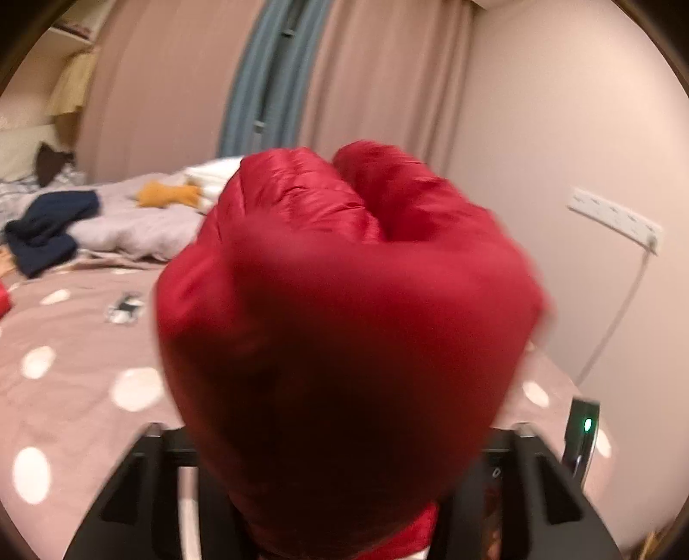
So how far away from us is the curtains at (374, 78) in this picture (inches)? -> approx. 41.3 inches
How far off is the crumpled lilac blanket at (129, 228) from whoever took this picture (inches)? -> approx. 18.3 inches
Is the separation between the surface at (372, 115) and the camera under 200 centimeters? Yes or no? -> yes
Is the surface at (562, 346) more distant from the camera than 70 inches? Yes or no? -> no
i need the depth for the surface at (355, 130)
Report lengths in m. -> approx. 1.184 meters
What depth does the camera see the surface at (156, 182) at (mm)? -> approx. 660 millimeters
